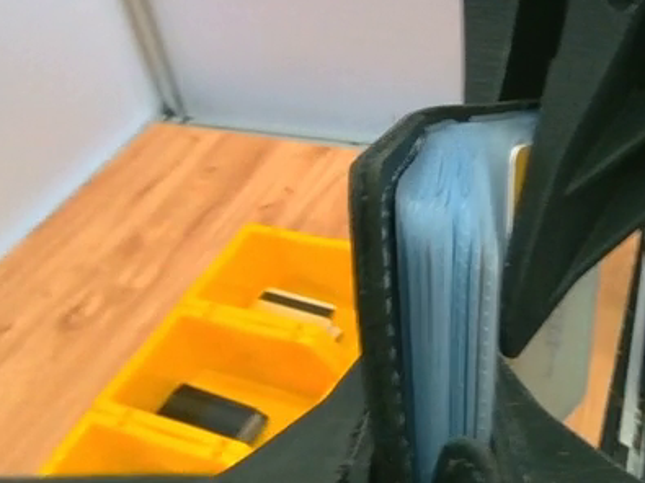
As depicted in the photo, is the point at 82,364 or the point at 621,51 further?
the point at 82,364

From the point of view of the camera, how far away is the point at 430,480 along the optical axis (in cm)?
9.4

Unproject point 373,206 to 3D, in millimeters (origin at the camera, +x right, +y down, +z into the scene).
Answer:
(7, -5, 93)

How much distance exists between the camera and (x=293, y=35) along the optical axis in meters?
0.99

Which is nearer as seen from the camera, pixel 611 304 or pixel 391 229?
pixel 391 229

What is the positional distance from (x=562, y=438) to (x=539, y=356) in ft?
0.32

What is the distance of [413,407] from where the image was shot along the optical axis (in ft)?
0.31

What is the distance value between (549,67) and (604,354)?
20.97 inches

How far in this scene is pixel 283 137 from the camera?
105.7 cm

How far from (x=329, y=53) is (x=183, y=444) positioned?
60.8 centimetres

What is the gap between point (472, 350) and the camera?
0.309ft

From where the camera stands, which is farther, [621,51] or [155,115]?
[155,115]

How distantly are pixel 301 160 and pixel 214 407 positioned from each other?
41.1cm

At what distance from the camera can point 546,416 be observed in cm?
9.6

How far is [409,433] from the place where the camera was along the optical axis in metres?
0.10

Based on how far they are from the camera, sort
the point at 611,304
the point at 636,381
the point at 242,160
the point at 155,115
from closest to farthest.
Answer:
the point at 636,381 → the point at 611,304 → the point at 242,160 → the point at 155,115

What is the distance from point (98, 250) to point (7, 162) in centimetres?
15.6

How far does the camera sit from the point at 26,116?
0.92m

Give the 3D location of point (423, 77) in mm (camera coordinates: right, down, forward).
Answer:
(137, -218, 942)

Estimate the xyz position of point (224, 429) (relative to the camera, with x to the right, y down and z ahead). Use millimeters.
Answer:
(-80, 160, 614)

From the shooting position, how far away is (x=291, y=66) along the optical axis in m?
1.02

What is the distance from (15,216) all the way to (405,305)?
0.92 m

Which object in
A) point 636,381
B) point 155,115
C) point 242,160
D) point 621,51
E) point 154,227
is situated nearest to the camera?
point 621,51
